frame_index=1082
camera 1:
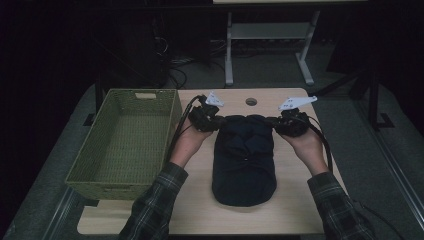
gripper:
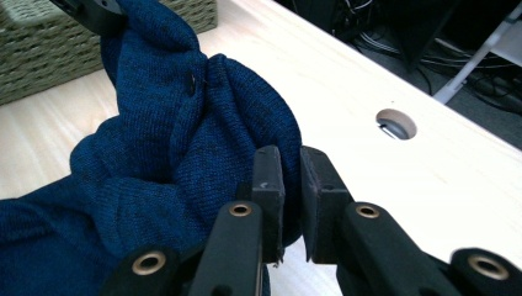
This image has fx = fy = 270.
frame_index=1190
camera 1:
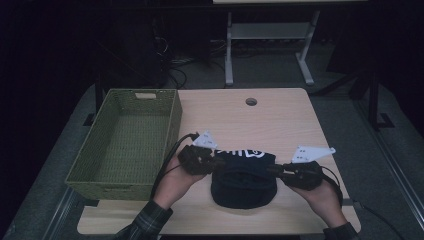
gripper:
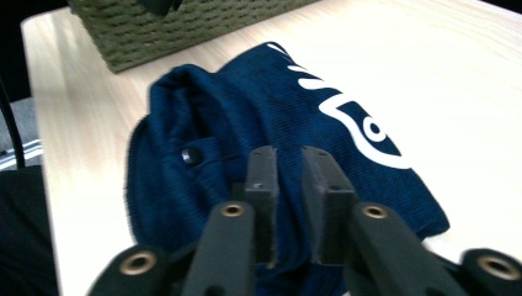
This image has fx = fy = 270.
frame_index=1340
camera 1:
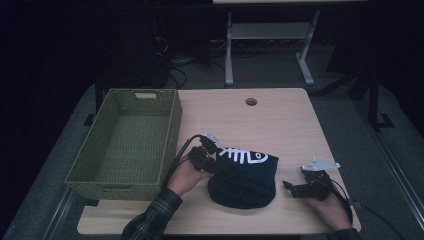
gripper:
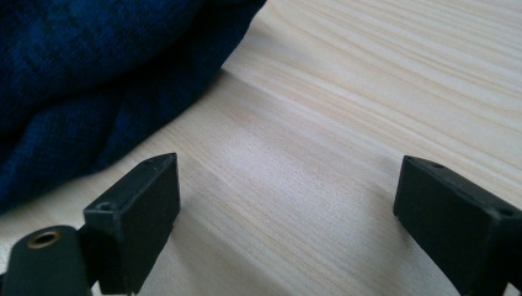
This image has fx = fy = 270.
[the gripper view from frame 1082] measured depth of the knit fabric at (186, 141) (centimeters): 10.9
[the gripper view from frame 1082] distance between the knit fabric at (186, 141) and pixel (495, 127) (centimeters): 170.3
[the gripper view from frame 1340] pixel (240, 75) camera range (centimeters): 13.6
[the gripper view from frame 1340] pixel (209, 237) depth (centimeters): 9.8
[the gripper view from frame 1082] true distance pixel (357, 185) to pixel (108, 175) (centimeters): 22.2
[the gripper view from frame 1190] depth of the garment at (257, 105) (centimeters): 18.6
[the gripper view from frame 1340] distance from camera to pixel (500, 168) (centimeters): 11.2
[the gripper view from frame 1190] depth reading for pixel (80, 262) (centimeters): 19.5
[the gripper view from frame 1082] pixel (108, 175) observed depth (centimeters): 12.4
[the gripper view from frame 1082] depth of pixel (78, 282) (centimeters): 17.9
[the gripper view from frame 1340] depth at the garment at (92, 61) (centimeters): 10.0
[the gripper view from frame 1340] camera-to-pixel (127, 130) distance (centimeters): 11.8
